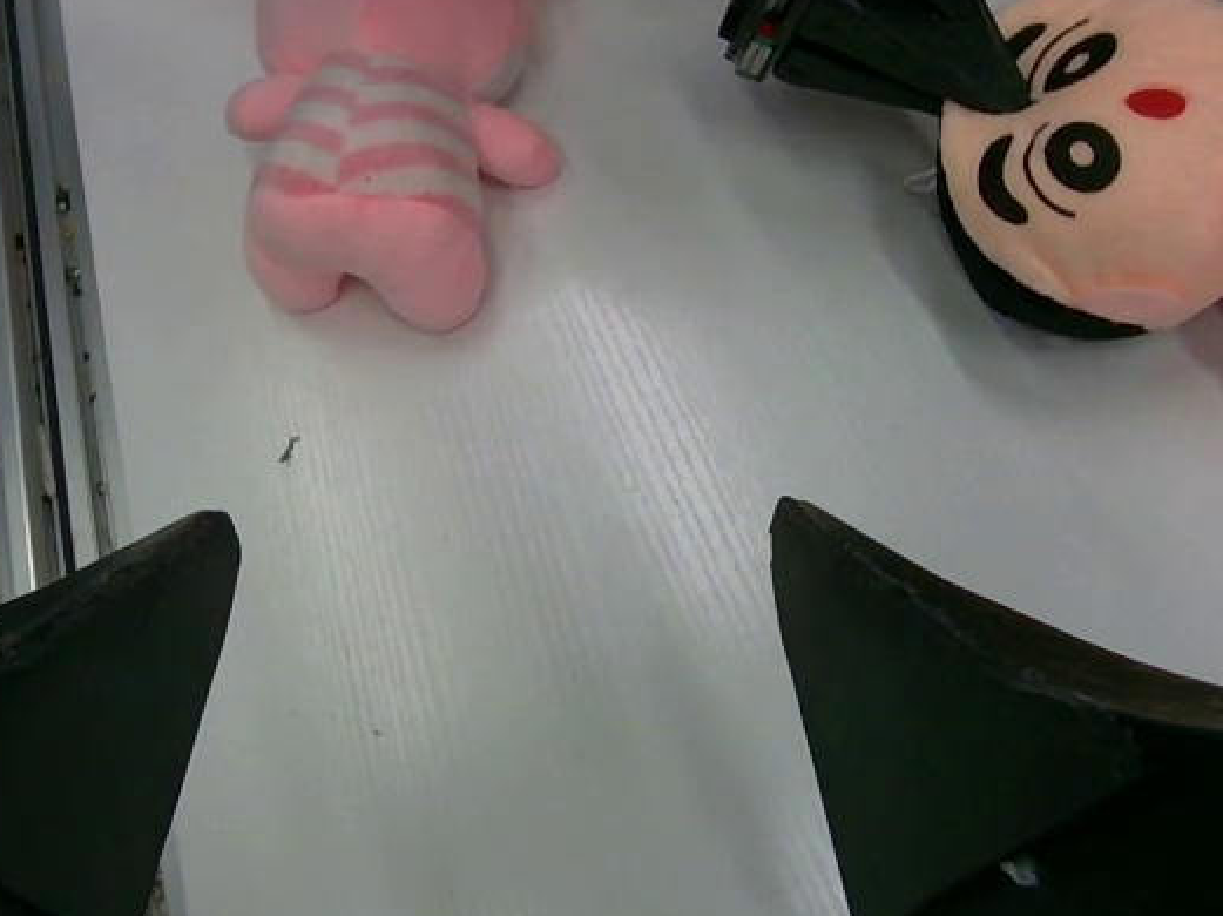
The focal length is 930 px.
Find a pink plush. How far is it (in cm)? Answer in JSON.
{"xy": [395, 31], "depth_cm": 35.1}
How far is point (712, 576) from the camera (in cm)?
31.7
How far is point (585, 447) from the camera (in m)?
0.344
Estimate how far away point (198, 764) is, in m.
0.324
